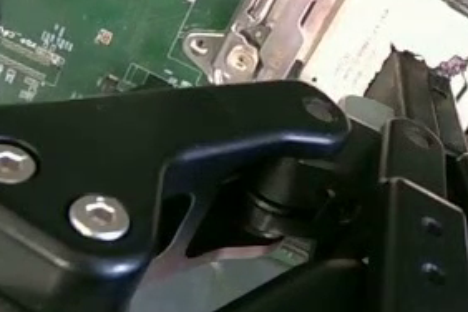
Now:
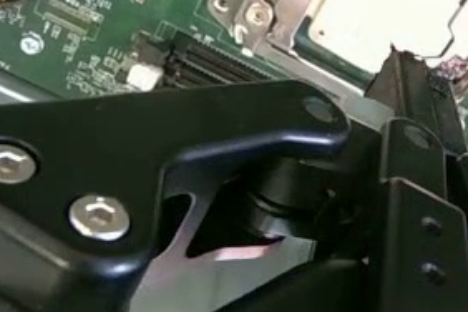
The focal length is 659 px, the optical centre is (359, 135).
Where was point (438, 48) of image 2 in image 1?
hidden
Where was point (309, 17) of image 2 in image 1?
[300, 61]
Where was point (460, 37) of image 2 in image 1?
out of view
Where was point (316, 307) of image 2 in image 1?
on the gripper
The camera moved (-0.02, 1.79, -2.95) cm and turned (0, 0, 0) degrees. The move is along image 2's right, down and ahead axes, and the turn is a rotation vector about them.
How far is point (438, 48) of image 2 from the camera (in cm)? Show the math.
Match in image 1: hidden, so can't triangulate
Estimated depth ≈ 22.3 cm
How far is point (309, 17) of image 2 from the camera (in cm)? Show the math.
Match in image 1: (300, 61)
Lens distortion: small
With the camera's turn undone = (300, 61) rotated by (0, 0, 0) degrees = (300, 61)
Parallax in y = 61 - 17 = 44 px
Pixels from centre = 61 - 135 = -74 px
Depth = (focal length * move down - pixels from centre * move ahead) / parallax = (659 * 1.79 - (-74) * (-2.95)) / 44 = (1179.61 - 218.3) / 44 = 961.31 / 44 = 21.8 cm
